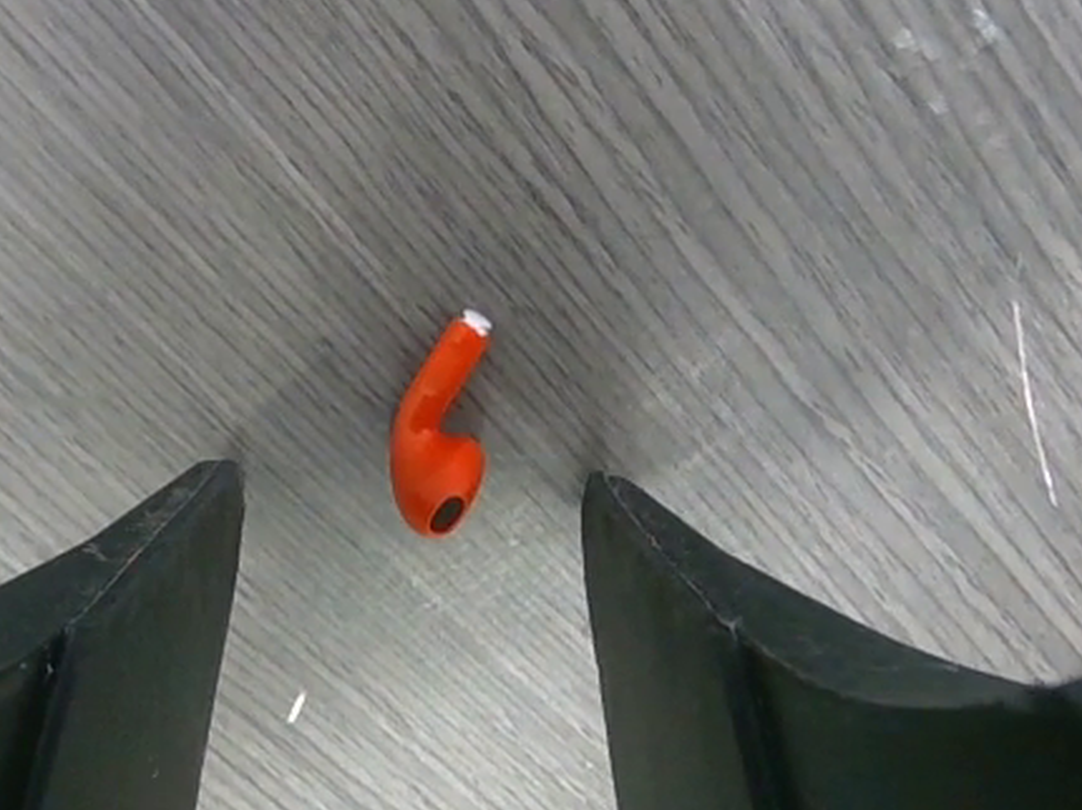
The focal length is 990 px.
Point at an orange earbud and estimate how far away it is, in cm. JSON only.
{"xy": [439, 466], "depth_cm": 14.0}
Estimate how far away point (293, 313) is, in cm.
14.2
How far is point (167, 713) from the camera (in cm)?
10.8
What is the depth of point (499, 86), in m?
0.130
